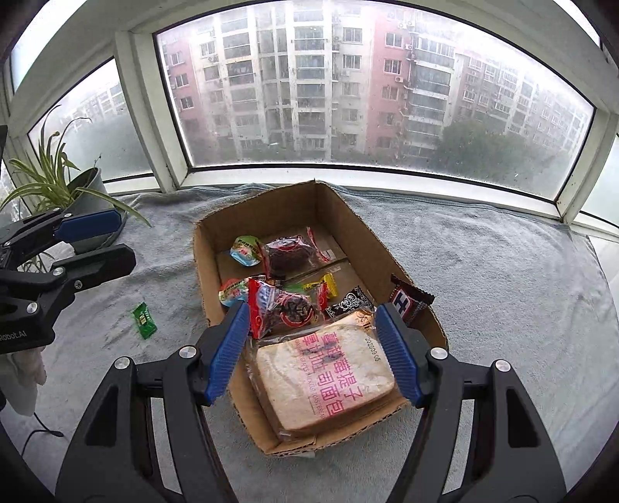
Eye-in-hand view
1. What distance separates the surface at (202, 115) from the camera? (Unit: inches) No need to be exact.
13 in.
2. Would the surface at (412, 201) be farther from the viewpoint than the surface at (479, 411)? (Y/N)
Y.
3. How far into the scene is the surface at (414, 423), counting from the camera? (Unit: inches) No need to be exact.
6 in.
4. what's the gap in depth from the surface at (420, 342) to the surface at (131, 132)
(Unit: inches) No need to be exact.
10 in.
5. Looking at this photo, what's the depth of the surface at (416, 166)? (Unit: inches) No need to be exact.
14 in.
